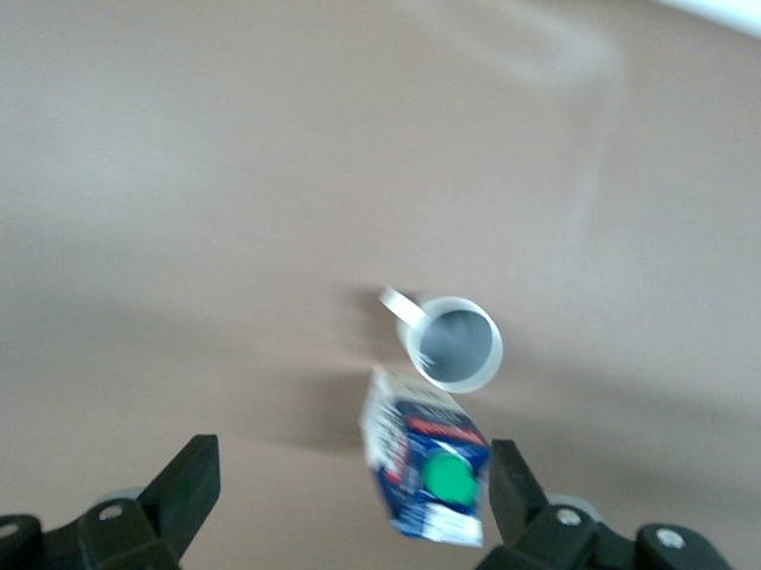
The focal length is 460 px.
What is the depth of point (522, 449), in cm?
53.9
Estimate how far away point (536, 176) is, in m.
0.513
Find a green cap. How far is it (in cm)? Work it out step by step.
Location: (447, 474)
Edges: (422, 478), (473, 478)
Apparent size = 473 - 422 = 51 px
Real size: about 3.4 cm
Distance = focal length * real size / apparent size = 460 * 3.4 / 51 = 30.7 cm
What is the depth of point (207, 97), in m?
0.470
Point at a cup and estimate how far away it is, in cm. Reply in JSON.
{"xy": [450, 339], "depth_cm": 51.6}
